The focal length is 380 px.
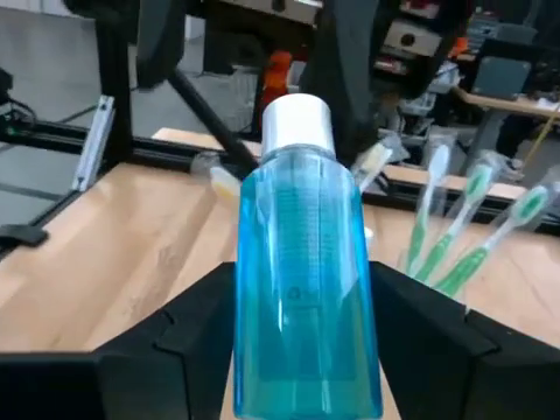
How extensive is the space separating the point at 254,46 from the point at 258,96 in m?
2.390

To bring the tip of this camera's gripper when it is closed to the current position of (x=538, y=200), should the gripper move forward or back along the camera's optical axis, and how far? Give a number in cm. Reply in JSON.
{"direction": "forward", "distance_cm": 19.3}

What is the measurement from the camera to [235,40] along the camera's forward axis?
18.0 cm

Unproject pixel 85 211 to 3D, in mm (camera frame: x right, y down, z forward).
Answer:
(-249, 2, 473)

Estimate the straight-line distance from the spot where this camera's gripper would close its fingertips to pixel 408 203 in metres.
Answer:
0.521

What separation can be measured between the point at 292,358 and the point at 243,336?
1.2 centimetres

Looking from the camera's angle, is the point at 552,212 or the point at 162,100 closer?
the point at 552,212

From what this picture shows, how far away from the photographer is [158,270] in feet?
1.313

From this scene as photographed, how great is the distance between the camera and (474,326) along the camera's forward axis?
0.069 meters

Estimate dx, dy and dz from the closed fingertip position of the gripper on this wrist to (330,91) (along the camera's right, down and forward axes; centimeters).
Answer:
(1.1, -5.8, 1.7)

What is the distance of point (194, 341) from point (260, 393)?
2.3 centimetres

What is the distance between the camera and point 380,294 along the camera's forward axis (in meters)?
0.092

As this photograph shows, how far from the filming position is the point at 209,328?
72 millimetres

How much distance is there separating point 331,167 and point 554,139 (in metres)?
4.657

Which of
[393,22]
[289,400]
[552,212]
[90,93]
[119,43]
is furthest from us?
[90,93]

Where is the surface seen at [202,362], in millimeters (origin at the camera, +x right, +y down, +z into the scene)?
(-14, 28, 68)

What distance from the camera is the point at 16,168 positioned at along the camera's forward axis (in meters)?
2.112

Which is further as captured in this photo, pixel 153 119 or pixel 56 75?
pixel 56 75

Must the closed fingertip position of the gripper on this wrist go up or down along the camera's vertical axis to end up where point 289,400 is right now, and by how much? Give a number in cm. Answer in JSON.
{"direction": "down", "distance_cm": 1.8}

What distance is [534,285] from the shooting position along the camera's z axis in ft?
1.554

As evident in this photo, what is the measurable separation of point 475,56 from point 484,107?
12.50 inches

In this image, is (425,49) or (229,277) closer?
(229,277)

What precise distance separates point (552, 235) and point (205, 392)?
67.5 centimetres

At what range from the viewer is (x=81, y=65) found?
3653 mm

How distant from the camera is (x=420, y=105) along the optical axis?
6.411 ft

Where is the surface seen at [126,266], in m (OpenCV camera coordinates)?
(-0.165, 0.061, 0.398)

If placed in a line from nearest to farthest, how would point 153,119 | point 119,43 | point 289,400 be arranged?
1. point 289,400
2. point 119,43
3. point 153,119
